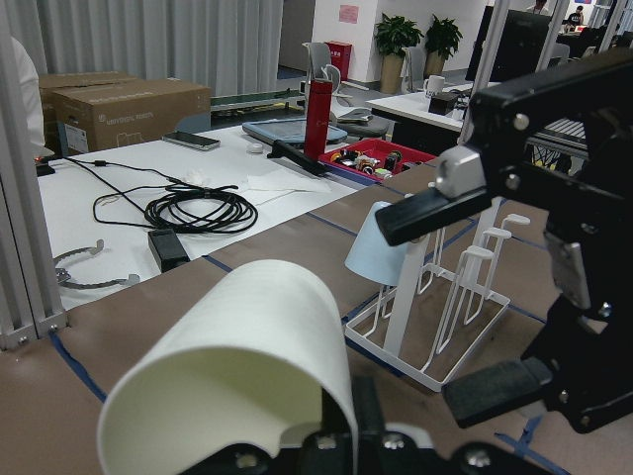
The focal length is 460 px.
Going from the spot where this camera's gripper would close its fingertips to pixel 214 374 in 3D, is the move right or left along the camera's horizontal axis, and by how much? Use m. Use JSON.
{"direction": "left", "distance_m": 0.052}

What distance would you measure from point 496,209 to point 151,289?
1.543ft

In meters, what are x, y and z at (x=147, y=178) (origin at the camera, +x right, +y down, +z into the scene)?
(-0.409, -0.146, 1.097)

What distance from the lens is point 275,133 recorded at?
1.425 m

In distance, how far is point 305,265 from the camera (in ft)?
2.295

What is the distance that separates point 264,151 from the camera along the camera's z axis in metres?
1.349

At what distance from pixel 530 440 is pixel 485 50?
1034 millimetres

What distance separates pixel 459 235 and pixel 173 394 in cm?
75.9

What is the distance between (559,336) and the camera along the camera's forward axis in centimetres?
19.4

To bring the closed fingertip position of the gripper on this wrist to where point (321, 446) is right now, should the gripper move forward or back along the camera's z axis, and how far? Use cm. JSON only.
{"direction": "back", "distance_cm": 4.9}

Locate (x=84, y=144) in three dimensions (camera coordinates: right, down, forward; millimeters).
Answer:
(-1378, -556, 2695)

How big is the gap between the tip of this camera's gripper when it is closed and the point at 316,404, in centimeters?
1.7

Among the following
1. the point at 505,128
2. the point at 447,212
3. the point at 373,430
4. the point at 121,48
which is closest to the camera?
the point at 373,430

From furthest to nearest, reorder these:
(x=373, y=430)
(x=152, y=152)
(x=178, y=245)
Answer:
1. (x=152, y=152)
2. (x=178, y=245)
3. (x=373, y=430)

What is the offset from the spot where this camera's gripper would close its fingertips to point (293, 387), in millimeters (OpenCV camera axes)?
(-22, -1, 16)

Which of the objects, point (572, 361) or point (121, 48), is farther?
point (121, 48)

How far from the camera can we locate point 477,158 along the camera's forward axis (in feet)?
0.542

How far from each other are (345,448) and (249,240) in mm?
643

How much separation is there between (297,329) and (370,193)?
2.823 feet

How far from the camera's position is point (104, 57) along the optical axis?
3349 mm

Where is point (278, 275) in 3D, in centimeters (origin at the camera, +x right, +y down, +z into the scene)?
(-1.5, 1.4, 17.2)

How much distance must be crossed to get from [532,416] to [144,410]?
0.527 ft

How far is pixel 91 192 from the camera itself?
1.001 meters

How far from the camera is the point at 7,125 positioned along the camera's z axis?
393mm

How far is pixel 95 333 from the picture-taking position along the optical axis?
0.517 meters

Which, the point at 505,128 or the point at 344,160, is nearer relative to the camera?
the point at 505,128

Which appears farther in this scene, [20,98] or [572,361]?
[20,98]
